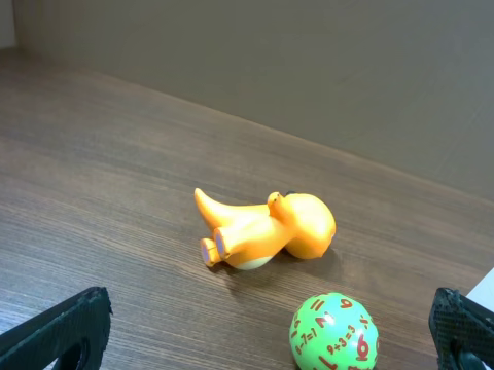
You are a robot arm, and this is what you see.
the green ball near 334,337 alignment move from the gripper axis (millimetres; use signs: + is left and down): (-42, 119)
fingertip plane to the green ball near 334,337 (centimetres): 9
